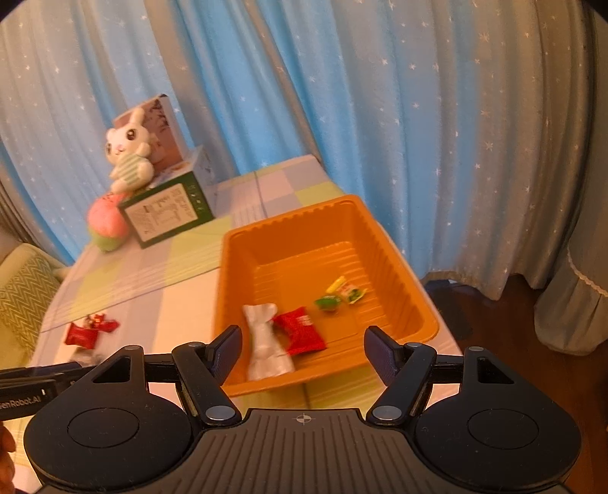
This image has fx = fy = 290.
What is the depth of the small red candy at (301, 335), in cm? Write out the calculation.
Real size ≈ 5.2 cm
Edges: (290, 311), (308, 351)
Size in the image = √((308 − 290)² + (351 − 311)²) = 44 px
Depth = focal length × real size ÷ size in the image = 290 × 5.2 ÷ 44 = 34.3 cm
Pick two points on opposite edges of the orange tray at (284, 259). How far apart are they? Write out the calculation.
Real size ≈ 21.7 cm
Edges: (215, 322), (403, 264)
Size in the image = √((403 − 215)² + (322 − 264)²) = 197 px
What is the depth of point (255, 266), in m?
0.456
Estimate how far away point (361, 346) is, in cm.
31.1
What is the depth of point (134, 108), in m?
0.547
